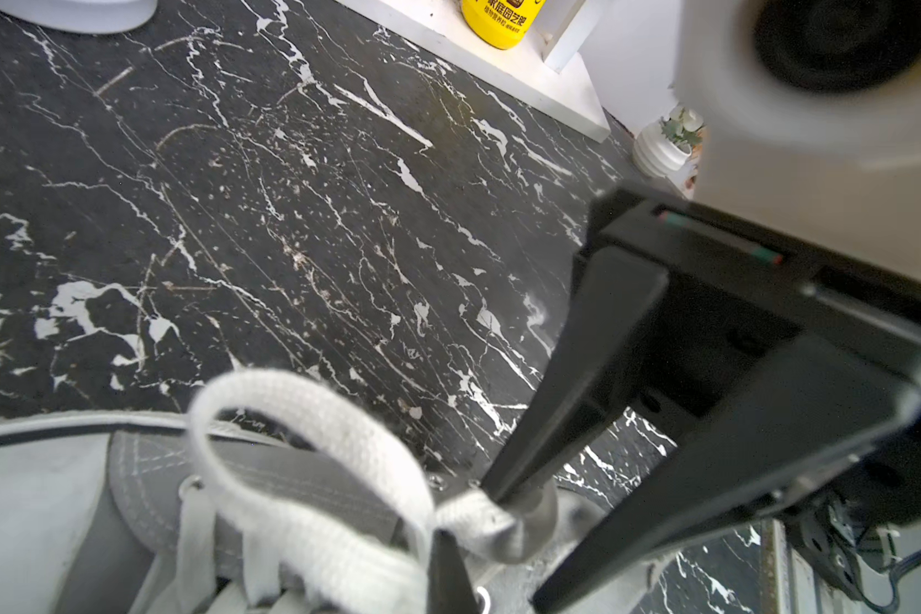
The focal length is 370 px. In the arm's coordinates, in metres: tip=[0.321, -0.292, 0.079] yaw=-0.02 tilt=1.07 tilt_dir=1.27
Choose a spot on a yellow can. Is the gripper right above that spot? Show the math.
Yellow can: pixel (501, 21)
Where the gripper would land: (348, 541)
Gap right in the picture ≈ 0.092 m
Gap up in the picture ≈ 0.403 m
Picture right, in the arm's axes = (cos(yaw), sin(yaw)) = (cos(-0.02), sin(-0.02)) = (1.000, -0.020)
Picture up, in the arm's axes = (-sin(yaw), cos(yaw)) = (0.020, 1.000)
Move = gap right · picture right + gap up · picture up = 0.092 · (1.000, -0.020) + 0.403 · (0.020, 1.000) = (0.100, 0.401) m
Target = tip + move = (0.321, -0.292) + (0.100, 0.401) = (0.421, 0.109) m
Distance to move = √(0.100² + 0.401²) = 0.413 m
Lined up (within 0.02 m)? 0.413 ≥ 0.02, so no
